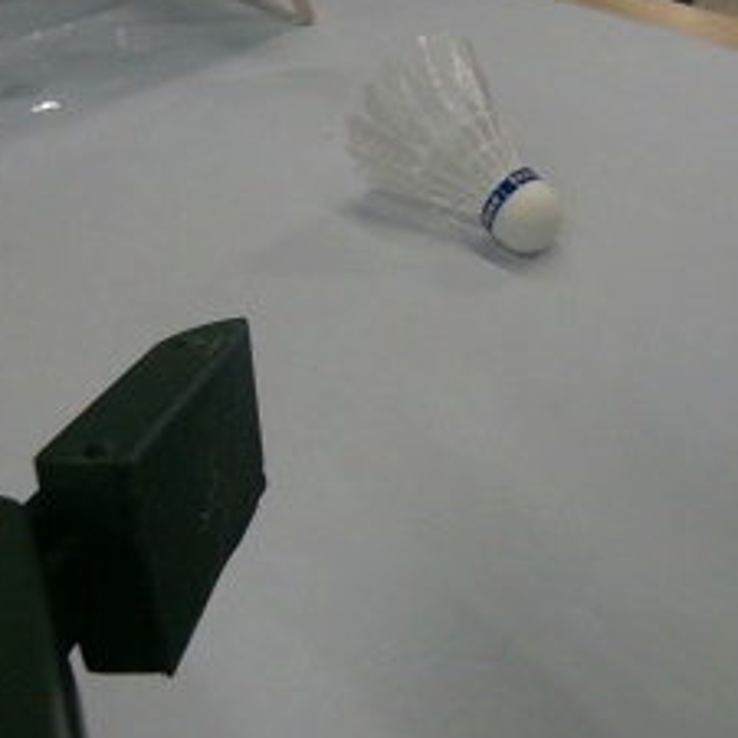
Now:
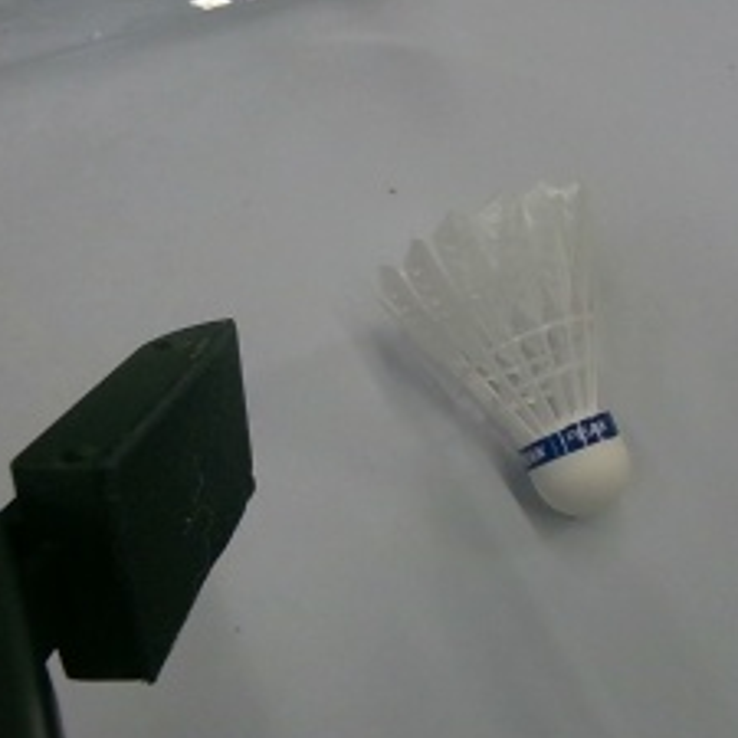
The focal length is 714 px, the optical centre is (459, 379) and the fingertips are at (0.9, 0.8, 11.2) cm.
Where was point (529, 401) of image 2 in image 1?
[475, 174]
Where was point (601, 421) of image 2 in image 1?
[525, 172]
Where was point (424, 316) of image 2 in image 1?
[386, 143]
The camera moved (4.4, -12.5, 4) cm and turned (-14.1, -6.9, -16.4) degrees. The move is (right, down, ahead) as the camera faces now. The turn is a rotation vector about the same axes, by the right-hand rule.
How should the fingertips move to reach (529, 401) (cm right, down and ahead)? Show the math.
In image 1: (475, 174)
Lens distortion: small
Without the rotation = (475, 174) rotated by (14.1, 6.9, 16.4) degrees = (660, -10)
Disparity in y = -10 - 401 = -411 px
Pixels from centre = -10 - 379 = -389 px
Depth = (focal length · move down - pixels from centre · move ahead) / disparity = (714 · (-12.5) - (-389) · 4) / (-411) = (-8925 - (-1556)) / (-411) = -7369 / (-411) = 17.9 cm
Right of the camera = (x - centre x) · depth / focal length = (529 - 459) · 17.9 / 714 = 1.8 cm
Down from the camera = (y - centre y) · depth / focal length = (401 - 379) · 17.9 / 714 = 0.6 cm
Offset = (right, down, depth) - fingertips = (1.8, 0.6, 17.9) - (0.9, 0.8, 11.2) = (0.9, -0.2, 6.7) cm
If I closed now, would that point be between the fingertips? no
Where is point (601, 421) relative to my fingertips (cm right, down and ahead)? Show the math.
In image 1: (525, 172)
Lens distortion: small
Without the rotation = (525, 172) rotated by (14.1, 6.9, 16.4) degrees = (716, 2)
Disparity in y = 2 - 421 = -419 px
Pixels from centre = 2 - 379 = -377 px
Depth = (focal length · move down - pixels from centre · move ahead) / disparity = (714 · (-12.5) - (-377) · 4) / (-419) = (-8925 - (-1508)) / (-419) = -7417 / (-419) = 17.7 cm
Right of the camera = (x - centre x) · depth / focal length = (601 - 459) · 17.7 / 714 = 3.5 cm
Down from the camera = (y - centre y) · depth / focal length = (421 - 379) · 17.7 / 714 = 1.0 cm
Offset = (right, down, depth) - fingertips = (3.5, 1.0, 17.7) - (0.9, 0.8, 11.2) = (2.6, 0.2, 6.5) cm
If I closed now, would that point be between the fingertips? no
